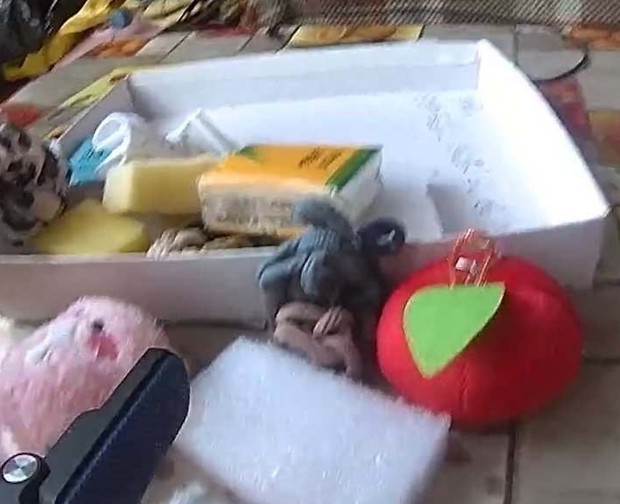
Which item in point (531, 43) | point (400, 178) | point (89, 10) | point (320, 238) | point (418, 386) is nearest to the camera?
point (418, 386)

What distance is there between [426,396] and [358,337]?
4.2 centimetres

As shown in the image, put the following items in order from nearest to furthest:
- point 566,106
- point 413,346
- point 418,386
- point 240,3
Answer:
point 413,346
point 418,386
point 566,106
point 240,3

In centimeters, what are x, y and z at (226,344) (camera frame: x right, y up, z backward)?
(-3.6, -4.0, -22.8)

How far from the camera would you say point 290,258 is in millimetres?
193

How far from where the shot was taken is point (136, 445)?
9.3 centimetres

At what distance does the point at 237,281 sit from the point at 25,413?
9.9 centimetres

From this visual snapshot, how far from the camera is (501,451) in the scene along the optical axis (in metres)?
0.165

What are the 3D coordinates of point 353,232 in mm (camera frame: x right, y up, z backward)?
(14, 6, -179)

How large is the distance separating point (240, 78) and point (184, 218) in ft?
0.639

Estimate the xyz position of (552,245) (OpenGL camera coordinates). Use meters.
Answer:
(0.098, 0.001, -0.202)

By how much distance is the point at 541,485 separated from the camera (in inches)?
5.94

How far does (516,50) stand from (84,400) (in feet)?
1.616

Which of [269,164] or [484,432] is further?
[269,164]

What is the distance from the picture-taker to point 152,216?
252mm

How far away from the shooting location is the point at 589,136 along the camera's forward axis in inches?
13.05

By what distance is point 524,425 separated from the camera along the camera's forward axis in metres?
0.171

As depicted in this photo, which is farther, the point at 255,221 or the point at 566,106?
the point at 566,106

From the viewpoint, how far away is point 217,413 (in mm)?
177

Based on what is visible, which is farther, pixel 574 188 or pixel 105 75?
pixel 105 75

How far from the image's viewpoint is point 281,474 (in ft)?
0.509

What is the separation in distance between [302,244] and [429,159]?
0.160 m

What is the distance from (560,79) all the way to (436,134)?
165 mm
